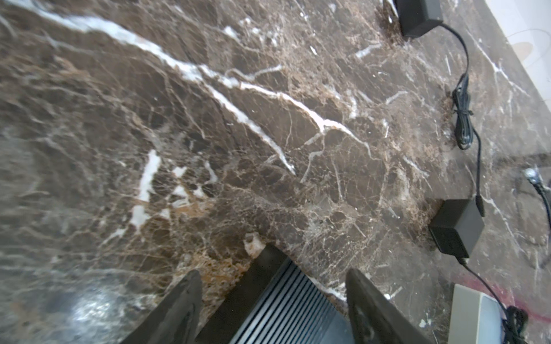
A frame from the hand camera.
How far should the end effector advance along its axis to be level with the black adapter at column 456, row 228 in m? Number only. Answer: 0.082
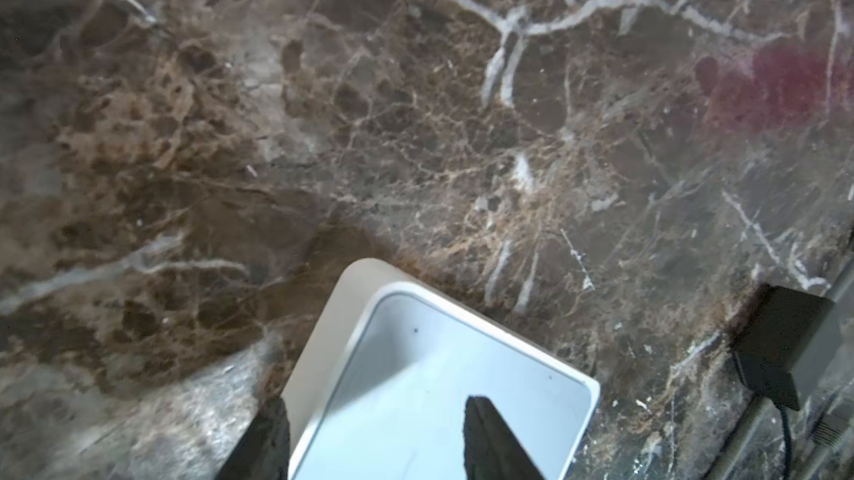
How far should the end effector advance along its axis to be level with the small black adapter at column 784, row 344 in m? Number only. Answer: 0.094
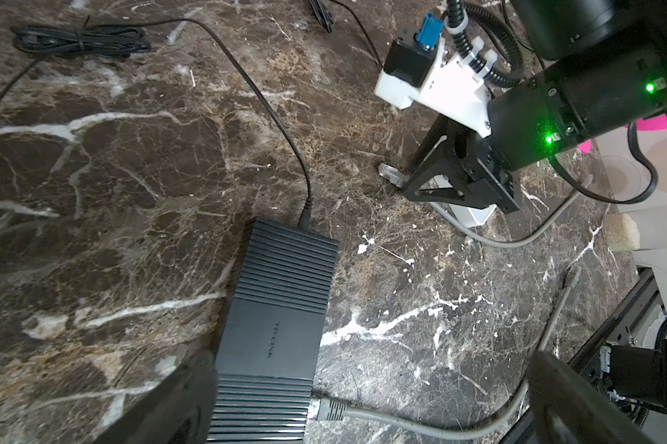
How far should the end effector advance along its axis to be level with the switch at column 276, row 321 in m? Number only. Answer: 0.090
